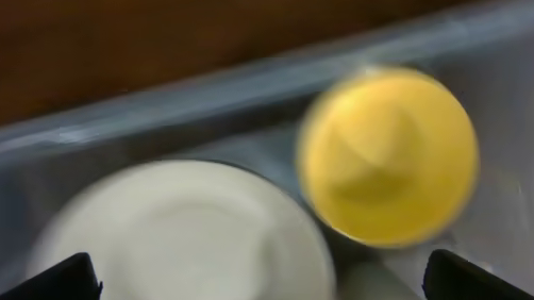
The yellow bowl at <389, 155> width? (in cm) 12.0
Any idea how far the plate at <190, 248> is from the yellow bowl at <389, 155>? (in cm) 17.7
Checking: how far is the plate at <190, 248> from my camera right now? (in cm) 28.2
Could you estimate how far the yellow bowl at <389, 155> is from the camera? (in cm) 27.6
